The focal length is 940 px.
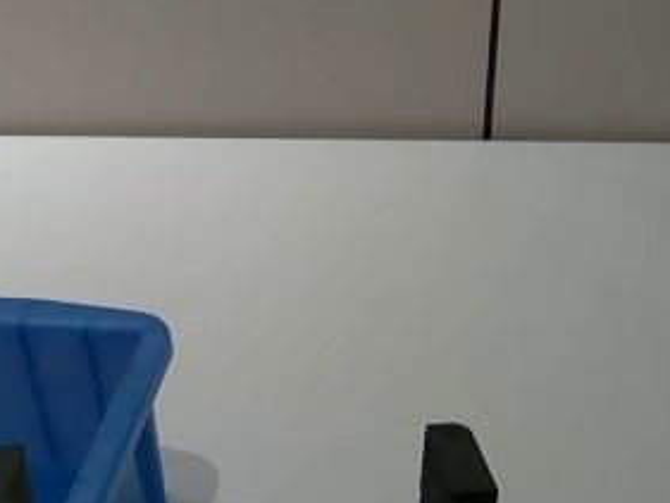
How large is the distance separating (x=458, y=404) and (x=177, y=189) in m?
0.209

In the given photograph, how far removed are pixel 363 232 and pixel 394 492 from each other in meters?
0.161

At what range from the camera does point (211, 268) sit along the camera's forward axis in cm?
44.8

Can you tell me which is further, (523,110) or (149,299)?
(523,110)

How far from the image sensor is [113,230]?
0.476 m

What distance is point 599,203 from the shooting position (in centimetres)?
48.4

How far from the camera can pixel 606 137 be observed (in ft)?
1.787

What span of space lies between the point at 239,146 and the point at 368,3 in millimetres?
108

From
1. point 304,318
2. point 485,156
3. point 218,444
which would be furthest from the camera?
point 485,156

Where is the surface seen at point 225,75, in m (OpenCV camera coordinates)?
(-0.064, -0.103, 0.541)

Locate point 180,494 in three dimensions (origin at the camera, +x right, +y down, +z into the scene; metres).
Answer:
(-0.056, 0.088, 0.336)

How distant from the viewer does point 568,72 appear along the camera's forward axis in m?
0.525

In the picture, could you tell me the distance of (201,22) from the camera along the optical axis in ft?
1.714

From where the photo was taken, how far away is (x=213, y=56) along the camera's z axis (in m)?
0.534

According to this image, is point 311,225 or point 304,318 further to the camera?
point 311,225

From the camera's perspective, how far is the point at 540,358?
39.5 centimetres

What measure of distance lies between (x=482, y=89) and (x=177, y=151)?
0.175m

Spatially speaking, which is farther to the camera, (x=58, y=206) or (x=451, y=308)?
(x=58, y=206)

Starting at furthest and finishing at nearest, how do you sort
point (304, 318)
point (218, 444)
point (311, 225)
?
point (311, 225)
point (304, 318)
point (218, 444)

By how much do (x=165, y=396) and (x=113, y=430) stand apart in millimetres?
113

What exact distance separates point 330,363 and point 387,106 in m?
0.201

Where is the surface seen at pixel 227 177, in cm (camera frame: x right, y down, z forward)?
(-6.0, -4.1, 51.5)

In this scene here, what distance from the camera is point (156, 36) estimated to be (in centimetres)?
52.9
